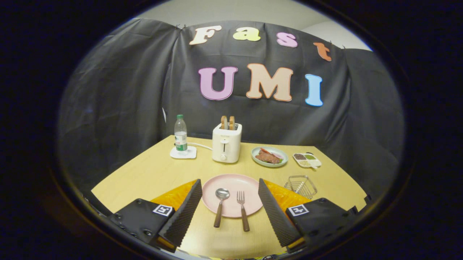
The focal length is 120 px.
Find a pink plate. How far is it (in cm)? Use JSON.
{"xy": [235, 182], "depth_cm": 39.3}
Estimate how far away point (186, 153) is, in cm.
55.2
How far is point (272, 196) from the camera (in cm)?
9.3
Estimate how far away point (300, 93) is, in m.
0.763
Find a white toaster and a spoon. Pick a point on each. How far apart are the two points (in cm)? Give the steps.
White toaster: at (225, 137), depth ≈ 49.0 cm
Spoon: at (222, 193), depth ≈ 33.2 cm
Gap across the image ≈ 20.1 cm
Depth gap = 49.0 − 33.2 = 15.8 cm
Total distance = √(gap across the image² + depth gap²) = √(20.1² + 15.8²) = 25.6 cm
